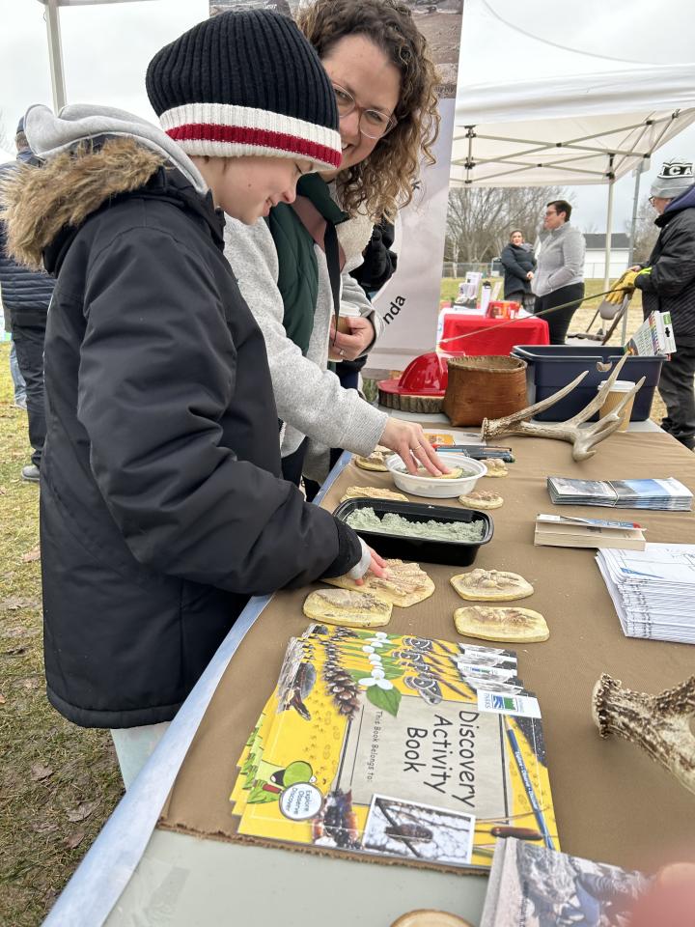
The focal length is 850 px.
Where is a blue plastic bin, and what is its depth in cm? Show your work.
Position in the image: (573, 364)
Edge pixels: (512, 354), (656, 381)
Size in pixels = √((656 − 512)² + (381 − 354)²) = 147 px
True size ≈ 34.6 cm
Depth = focal length × true size ÷ size in pixels = 850 × 34.6 ÷ 147 = 200.1 cm
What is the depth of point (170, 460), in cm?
81.2
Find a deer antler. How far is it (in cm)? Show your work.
Position in the image: (571, 424)
Edge pixels: (483, 437), (643, 381)
Size in pixels = √((643 − 483)² + (437 − 381)²) = 170 px
True size ≈ 36.4 cm
Depth = focal length × true size ÷ size in pixels = 850 × 36.4 ÷ 170 = 182.0 cm
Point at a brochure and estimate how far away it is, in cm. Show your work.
Position in the image: (395, 751)
Edge pixels: (247, 740), (545, 763)
Size in pixels = √((545 − 247)² + (763 − 740)²) = 299 px
True size ≈ 27.3 cm
Depth = focal length × true size ÷ size in pixels = 850 × 27.3 ÷ 299 = 77.6 cm
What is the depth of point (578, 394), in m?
1.951
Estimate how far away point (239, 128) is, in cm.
93.0
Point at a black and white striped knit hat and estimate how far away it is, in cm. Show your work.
Position in the image: (246, 91)
Edge pixels: (150, 62), (337, 120)
Size in pixels = √((337 − 150)² + (120 − 62)²) = 196 px
True size ≈ 21.5 cm
Depth = focal length × true size ÷ size in pixels = 850 × 21.5 ÷ 196 = 93.2 cm
